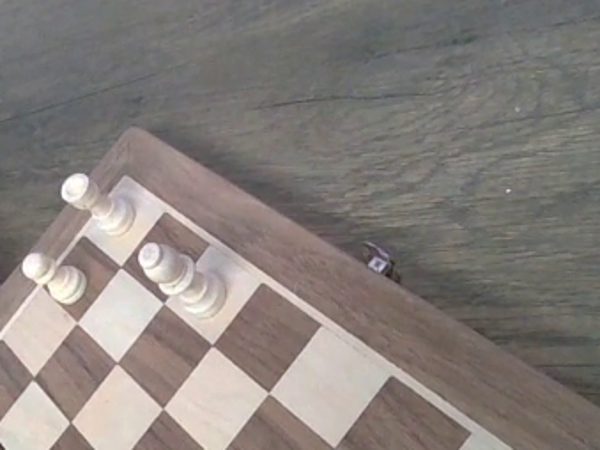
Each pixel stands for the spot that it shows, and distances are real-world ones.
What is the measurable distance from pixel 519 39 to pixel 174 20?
187 millimetres

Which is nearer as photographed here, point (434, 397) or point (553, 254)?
point (434, 397)

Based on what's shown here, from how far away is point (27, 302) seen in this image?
0.298m

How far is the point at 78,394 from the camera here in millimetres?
265

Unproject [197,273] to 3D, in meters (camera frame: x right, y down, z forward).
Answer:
(-0.038, 0.018, 0.249)

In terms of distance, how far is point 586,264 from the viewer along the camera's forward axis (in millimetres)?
241

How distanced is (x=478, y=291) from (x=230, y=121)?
14.7 cm

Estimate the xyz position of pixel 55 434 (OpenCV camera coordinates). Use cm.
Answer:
(-9.7, 8.3, 26.0)

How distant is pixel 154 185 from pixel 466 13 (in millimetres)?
152

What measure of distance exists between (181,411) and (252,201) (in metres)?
0.087

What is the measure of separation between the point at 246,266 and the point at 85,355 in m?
0.077

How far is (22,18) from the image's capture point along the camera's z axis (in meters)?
0.450

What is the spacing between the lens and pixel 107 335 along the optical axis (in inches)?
10.74

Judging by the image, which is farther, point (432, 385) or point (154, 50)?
point (154, 50)

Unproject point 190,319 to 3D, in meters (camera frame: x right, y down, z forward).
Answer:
(-0.042, 0.036, 0.261)

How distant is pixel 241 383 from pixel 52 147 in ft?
0.681

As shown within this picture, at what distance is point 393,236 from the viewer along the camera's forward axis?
0.273m

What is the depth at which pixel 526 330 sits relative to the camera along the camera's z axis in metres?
0.238

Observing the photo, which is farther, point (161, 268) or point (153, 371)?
point (153, 371)

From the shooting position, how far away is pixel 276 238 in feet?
0.863

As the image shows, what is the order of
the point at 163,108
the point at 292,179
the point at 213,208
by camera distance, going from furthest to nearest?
the point at 163,108
the point at 292,179
the point at 213,208

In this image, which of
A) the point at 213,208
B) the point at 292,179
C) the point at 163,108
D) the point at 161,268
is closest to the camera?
the point at 161,268

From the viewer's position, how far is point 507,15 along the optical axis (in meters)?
0.300
